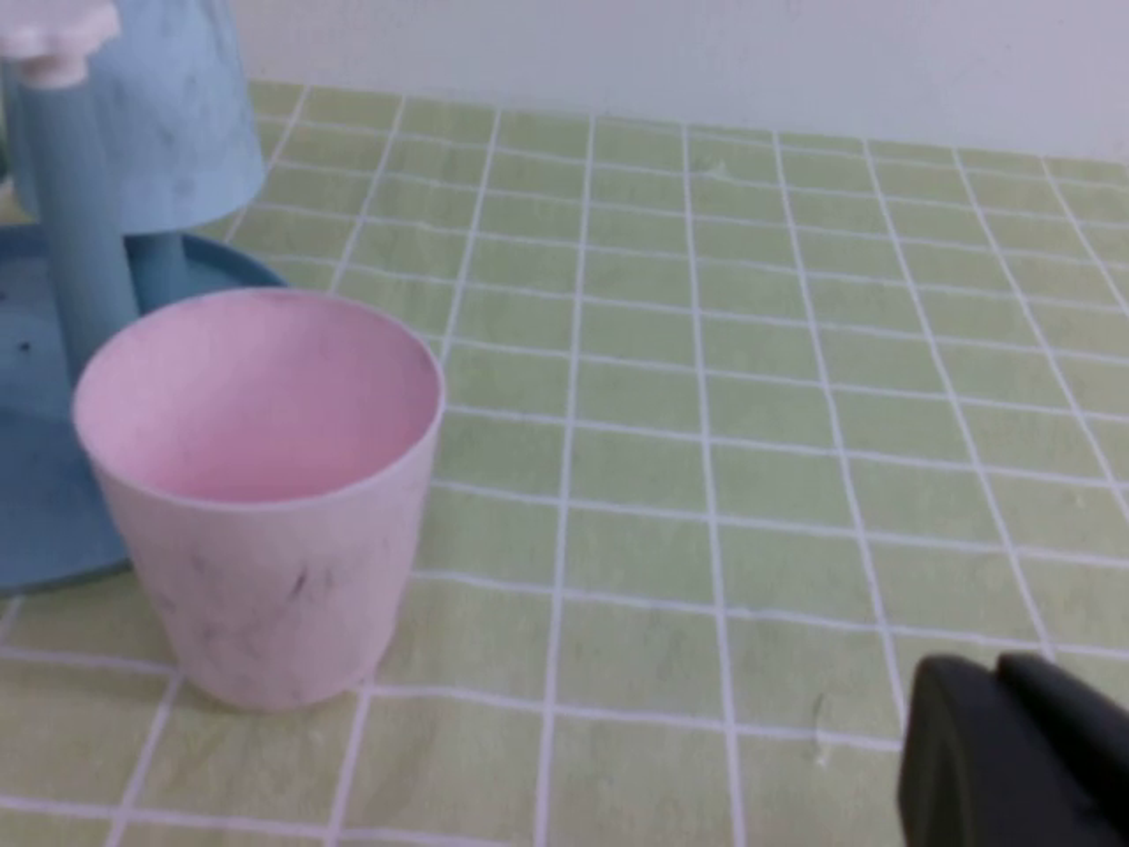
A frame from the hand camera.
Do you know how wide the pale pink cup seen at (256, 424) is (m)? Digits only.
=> 0.072
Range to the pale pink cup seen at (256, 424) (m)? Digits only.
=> 0.280
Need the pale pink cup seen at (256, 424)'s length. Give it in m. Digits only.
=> 0.102
